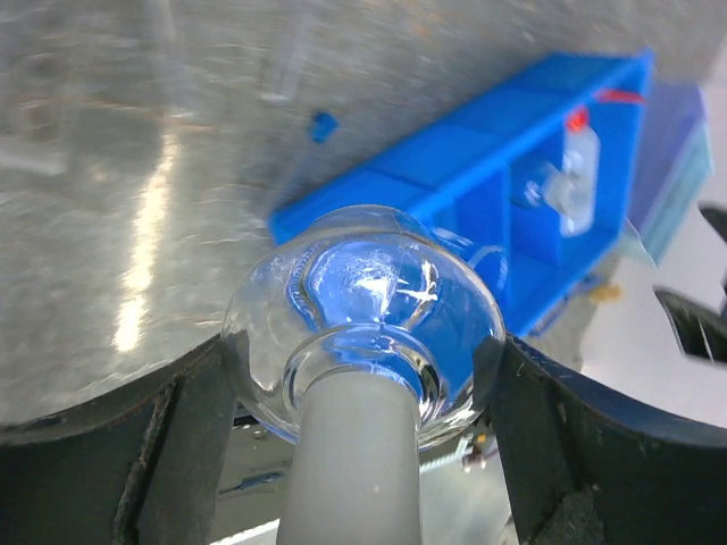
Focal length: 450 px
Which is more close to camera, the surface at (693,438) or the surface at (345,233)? surface at (693,438)
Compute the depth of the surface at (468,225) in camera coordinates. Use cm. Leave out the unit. 40.2
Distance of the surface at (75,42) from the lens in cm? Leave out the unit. 19.4
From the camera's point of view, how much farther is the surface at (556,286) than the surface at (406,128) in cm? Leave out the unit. 9.9
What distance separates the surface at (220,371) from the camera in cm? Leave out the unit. 11.6
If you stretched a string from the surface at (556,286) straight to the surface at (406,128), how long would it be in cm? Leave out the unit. 22.2
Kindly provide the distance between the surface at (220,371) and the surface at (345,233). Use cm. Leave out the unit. 4.9
